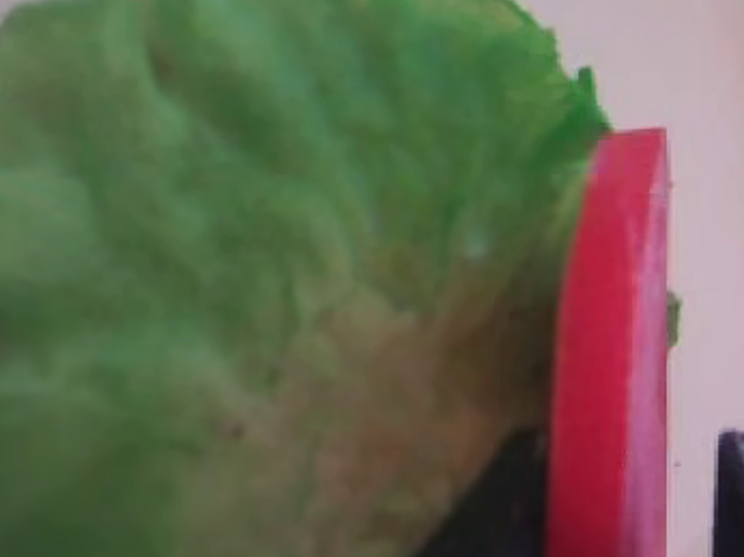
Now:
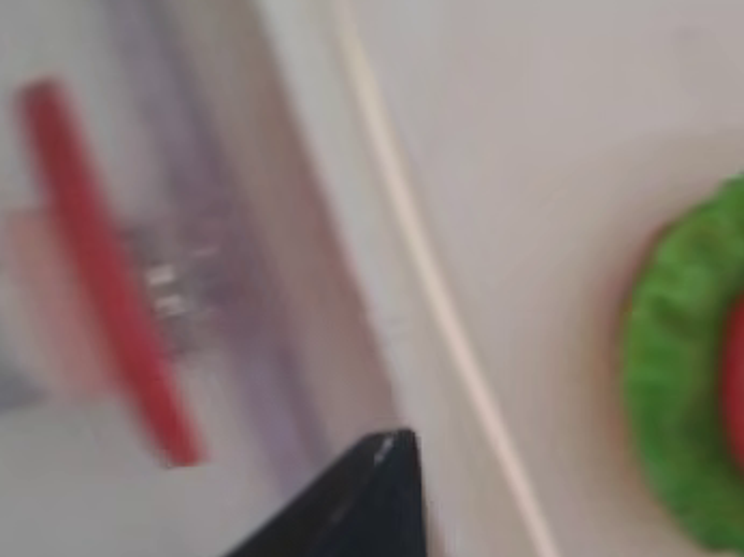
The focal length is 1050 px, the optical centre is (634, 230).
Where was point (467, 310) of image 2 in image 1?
out of view
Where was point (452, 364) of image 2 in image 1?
out of view
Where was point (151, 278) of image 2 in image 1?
out of view
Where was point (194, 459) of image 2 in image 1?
out of view
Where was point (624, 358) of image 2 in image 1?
out of view
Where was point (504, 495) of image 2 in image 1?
out of view
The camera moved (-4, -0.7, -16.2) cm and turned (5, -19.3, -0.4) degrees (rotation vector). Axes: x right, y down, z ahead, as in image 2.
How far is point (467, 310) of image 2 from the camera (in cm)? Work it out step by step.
Match in image 1: out of view, so can't triangulate
Estimated depth: about 28.5 cm
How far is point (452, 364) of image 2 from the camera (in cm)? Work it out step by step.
Match in image 1: out of view, so can't triangulate
Estimated depth: about 28.3 cm
